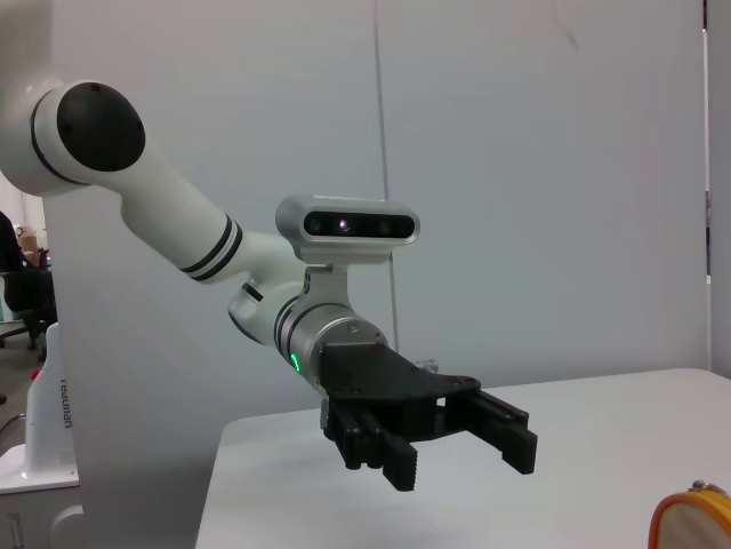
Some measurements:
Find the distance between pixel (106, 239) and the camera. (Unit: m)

~0.791 m.

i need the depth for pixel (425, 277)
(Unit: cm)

~85.5 cm.

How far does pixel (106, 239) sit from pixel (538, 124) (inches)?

~20.7 in.

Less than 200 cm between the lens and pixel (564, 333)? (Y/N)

Y.

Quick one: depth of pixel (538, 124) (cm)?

~84.0 cm.

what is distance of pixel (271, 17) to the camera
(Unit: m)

~0.790 m.

